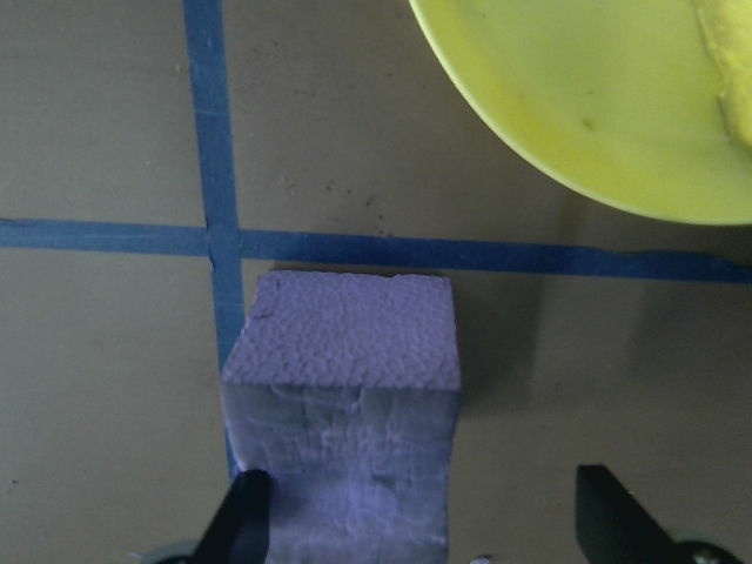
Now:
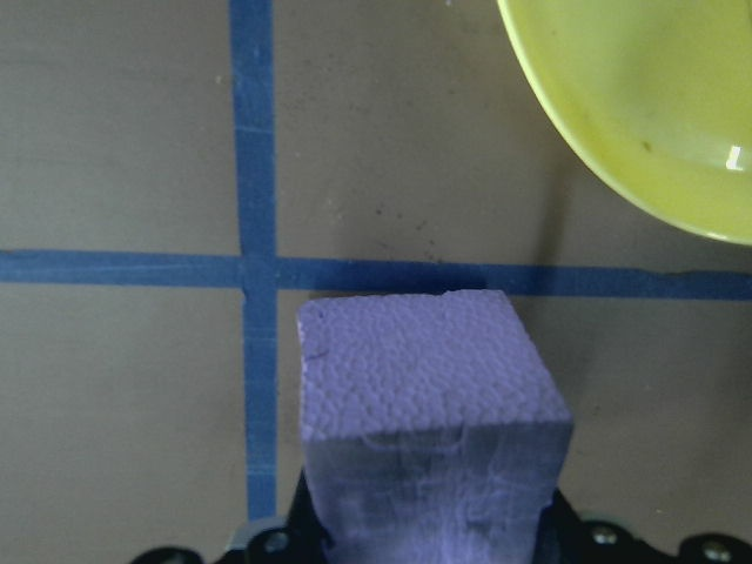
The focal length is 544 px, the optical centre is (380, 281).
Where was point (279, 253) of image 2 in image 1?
[240, 225]
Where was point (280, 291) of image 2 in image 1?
[243, 261]
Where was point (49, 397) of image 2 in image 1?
[53, 349]
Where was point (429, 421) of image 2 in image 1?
[332, 380]
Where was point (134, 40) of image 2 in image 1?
[104, 34]
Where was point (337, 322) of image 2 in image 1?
[285, 288]
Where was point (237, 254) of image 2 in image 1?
[204, 226]
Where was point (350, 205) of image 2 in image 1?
[302, 181]
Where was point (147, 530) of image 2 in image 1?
[142, 473]
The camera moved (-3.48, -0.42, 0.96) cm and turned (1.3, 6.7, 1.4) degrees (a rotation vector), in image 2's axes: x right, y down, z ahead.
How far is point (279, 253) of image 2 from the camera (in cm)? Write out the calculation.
Same point in image 1: (240, 225)
Lens distortion: small
With the camera's turn undone = (240, 225) rotated by (-1.3, -6.7, -1.4) degrees = (169, 240)
Disparity in x = 169 − 279 = -110 px
Pixels from centre = 169 − 380 = -211 px
Depth = (focal length × move right − pixels from centre × move ahead) / disparity = (544 × (-3.48) − (-211) × 0.96) / (-110) = (-1893.12 − (-202.56)) / (-110) = -1690.56 / (-110) = 15.4 cm
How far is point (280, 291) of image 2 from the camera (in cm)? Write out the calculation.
Same point in image 1: (243, 261)
Lens distortion: small
With the camera's turn undone = (243, 261) rotated by (-1.3, -6.7, -1.4) degrees = (173, 277)
Disparity in x = 173 − 280 = -107 px
Pixels from centre = 173 − 380 = -207 px
Depth = (focal length × move right − pixels from centre × move ahead) / disparity = (544 × (-3.48) − (-207) × 0.96) / (-107) = (-1893.12 − (-198.72)) / (-107) = -1694.4 / (-107) = 15.8 cm
